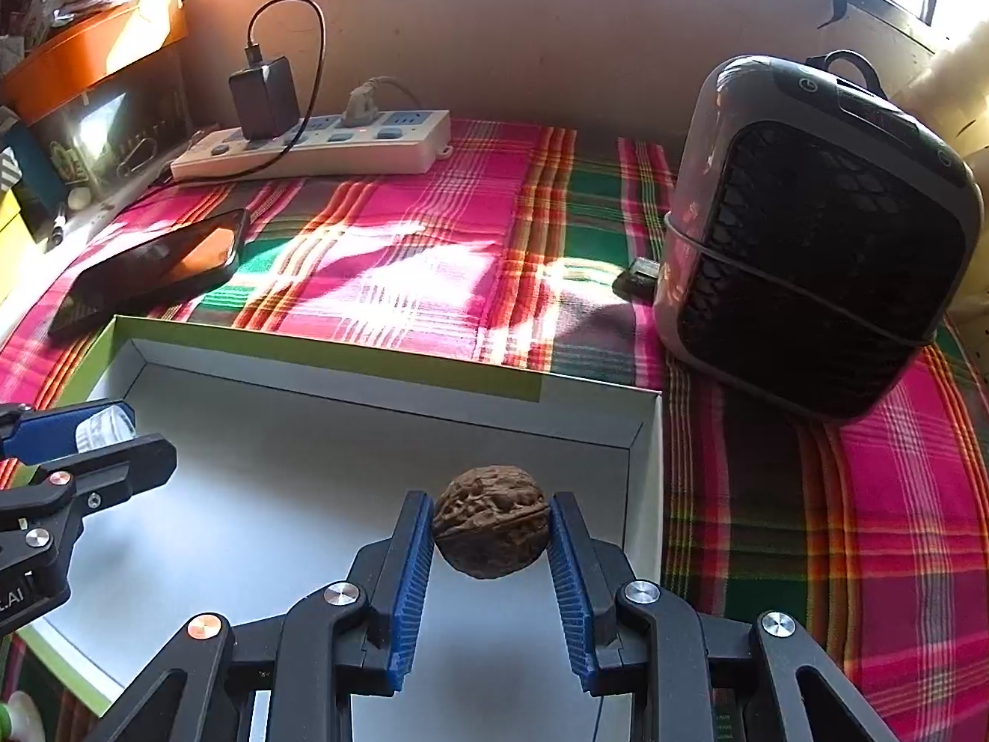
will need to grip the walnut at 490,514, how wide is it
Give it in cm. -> 2.8 centimetres wide.
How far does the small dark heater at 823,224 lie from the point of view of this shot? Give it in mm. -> Approximately 109 millimetres.
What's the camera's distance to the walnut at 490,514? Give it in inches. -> Its depth is about 4.2 inches.
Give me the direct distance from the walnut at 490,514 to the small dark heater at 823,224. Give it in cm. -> That's roughly 13.3 centimetres.
